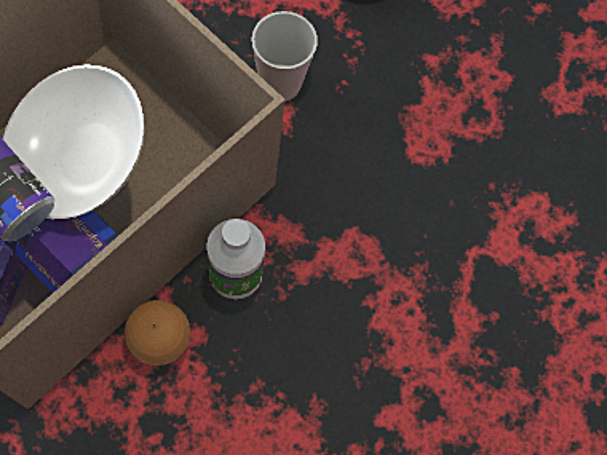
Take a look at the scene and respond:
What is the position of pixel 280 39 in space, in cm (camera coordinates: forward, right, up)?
(111.6, -3.0, 23.3)

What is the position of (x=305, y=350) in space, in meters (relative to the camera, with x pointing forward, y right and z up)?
(1.037, 0.002, -0.144)

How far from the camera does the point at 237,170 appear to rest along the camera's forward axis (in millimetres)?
947

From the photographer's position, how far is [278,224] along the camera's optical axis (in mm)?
1089

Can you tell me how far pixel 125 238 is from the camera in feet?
2.748

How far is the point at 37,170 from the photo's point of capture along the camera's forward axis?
0.965 metres

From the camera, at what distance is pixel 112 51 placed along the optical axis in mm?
1151

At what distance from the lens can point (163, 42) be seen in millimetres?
1025

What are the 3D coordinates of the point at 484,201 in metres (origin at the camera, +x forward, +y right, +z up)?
(1.120, 0.224, 0.031)

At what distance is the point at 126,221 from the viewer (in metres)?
1.073

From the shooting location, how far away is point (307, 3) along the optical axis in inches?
47.27

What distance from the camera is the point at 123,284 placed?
3.055 ft
